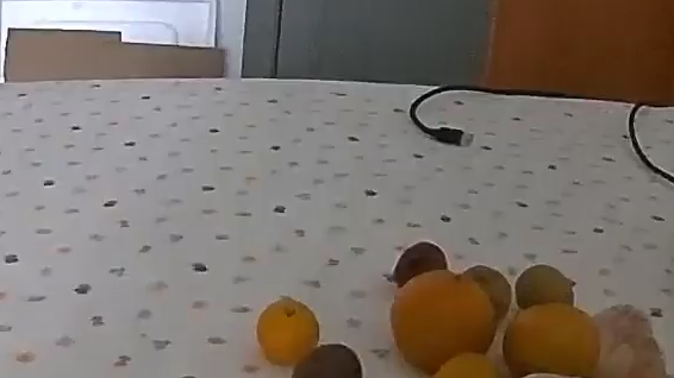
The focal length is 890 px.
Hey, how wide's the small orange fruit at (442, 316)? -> about 4.0 cm
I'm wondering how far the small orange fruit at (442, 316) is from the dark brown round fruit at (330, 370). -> about 5.3 cm
